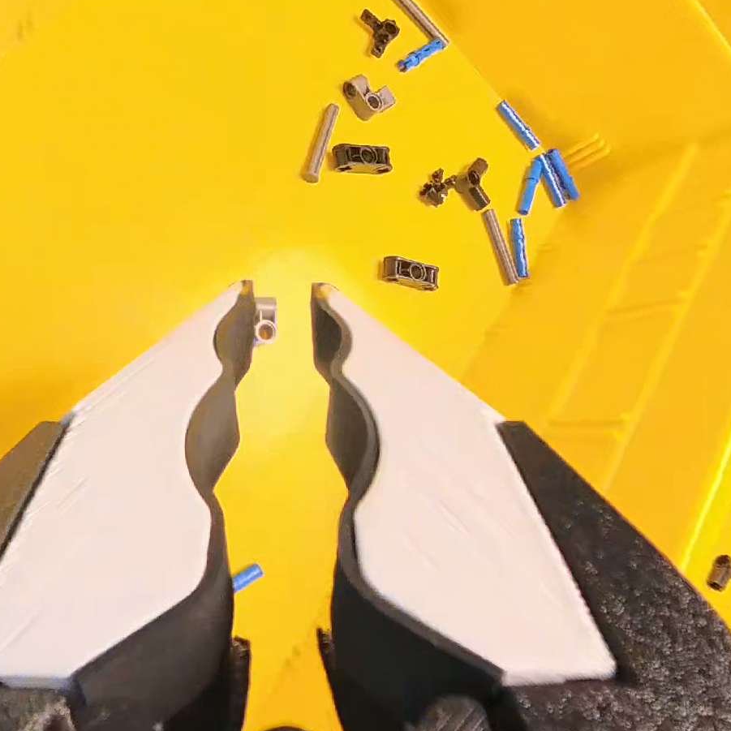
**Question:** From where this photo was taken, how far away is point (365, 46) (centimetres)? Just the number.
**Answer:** 24.5

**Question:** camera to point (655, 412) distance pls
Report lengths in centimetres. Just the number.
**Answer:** 18.4

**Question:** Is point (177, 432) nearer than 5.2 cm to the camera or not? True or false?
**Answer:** false

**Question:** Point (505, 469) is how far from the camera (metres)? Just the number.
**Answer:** 0.090

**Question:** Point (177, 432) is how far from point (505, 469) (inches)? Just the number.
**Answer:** 1.8

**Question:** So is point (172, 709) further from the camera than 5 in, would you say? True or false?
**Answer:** false

